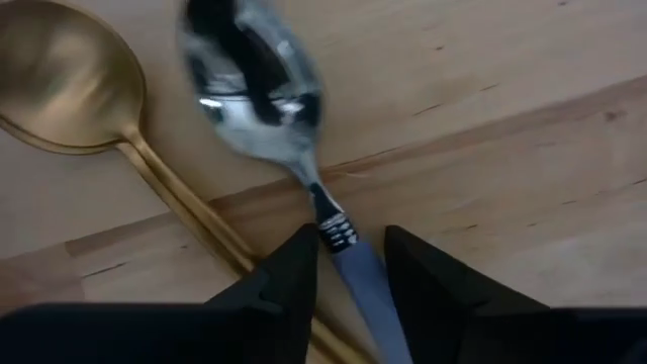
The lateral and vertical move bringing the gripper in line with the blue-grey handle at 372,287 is 0.5 cm right and 1.2 cm down.
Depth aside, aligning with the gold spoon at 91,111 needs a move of 7.6 cm left and 4.4 cm up.
